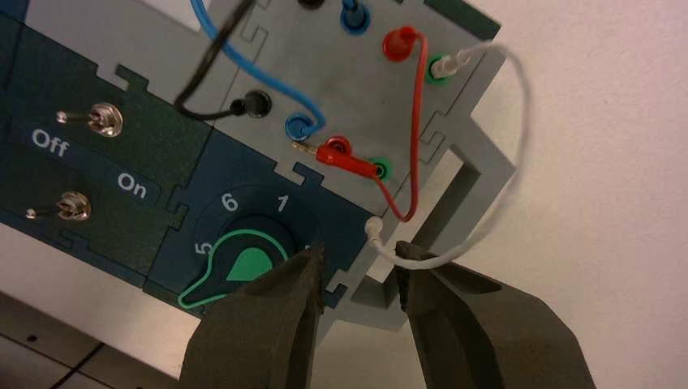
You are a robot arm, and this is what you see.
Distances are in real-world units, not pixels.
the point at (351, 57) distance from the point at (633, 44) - 21 centimetres
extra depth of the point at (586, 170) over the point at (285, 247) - 9 centimetres
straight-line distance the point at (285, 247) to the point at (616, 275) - 29 centimetres
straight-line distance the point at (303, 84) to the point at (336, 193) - 6 centimetres
